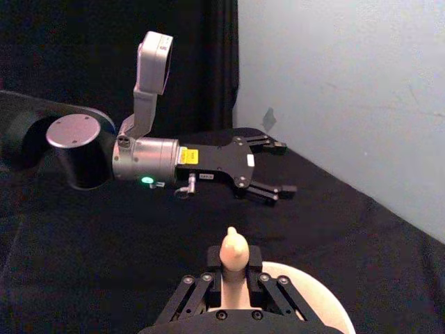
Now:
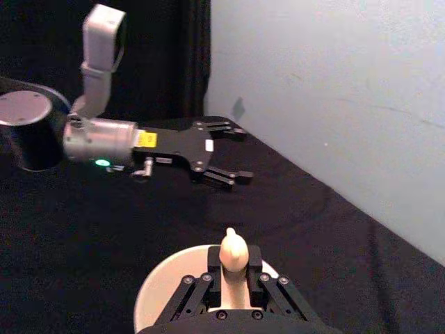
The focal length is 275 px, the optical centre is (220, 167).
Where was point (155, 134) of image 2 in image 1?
[197, 151]
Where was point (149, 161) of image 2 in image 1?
[193, 178]
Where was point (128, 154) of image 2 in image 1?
[172, 171]
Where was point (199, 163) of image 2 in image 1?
[242, 178]
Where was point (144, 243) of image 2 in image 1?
[188, 258]
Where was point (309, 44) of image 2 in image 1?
[344, 52]
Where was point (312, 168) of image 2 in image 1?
[351, 178]
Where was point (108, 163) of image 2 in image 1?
[152, 181]
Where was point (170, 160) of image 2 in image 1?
[212, 176]
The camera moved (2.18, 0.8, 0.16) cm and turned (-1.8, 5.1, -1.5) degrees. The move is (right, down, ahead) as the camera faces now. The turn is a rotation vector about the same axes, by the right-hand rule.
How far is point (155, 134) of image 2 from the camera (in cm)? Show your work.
Same point in image 1: (197, 151)
Lens distortion: small
Corrected for the turn = (197, 151) rotated by (1.8, -5.1, 1.5) degrees = (173, 141)
Disparity in x = 173 - 155 = 18 px
Pixels from centre = 173 - 220 = -47 px
Depth = (focal length * move right - pixels from centre * move ahead) / disparity = (275 * 2.18 - (-47) * 0.16) / 18 = (599.5 - (-7.52)) / 18 = 607.02 / 18 = 33.7 cm
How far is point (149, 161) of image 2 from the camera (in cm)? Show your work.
Same point in image 1: (193, 178)
Lens distortion: small
Corrected for the turn = (193, 178) rotated by (1.8, -5.1, 1.5) degrees = (168, 168)
Disparity in x = 168 - 149 = 19 px
Pixels from centre = 168 - 220 = -52 px
Depth = (focal length * move right - pixels from centre * move ahead) / disparity = (275 * 2.18 - (-52) * 0.16) / 19 = (599.5 - (-8.32)) / 19 = 607.82 / 19 = 32.0 cm
